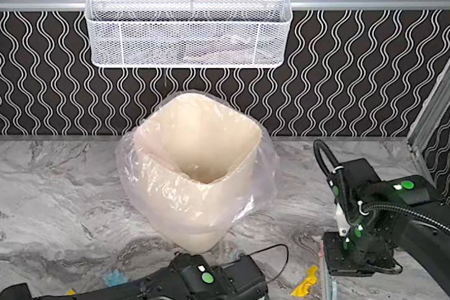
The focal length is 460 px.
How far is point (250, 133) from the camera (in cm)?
90.1
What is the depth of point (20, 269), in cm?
99.1
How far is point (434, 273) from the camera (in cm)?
53.1
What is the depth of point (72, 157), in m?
1.201
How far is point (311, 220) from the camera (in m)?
1.071
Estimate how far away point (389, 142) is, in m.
1.231
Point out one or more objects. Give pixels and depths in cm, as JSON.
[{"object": "white wire mesh basket", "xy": [176, 28], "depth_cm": 104.4}]
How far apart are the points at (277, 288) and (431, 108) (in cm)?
62.3
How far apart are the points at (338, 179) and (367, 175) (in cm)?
4.1
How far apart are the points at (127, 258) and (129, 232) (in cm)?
7.0
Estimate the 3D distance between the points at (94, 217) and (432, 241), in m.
0.735
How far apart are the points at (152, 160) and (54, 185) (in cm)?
39.4
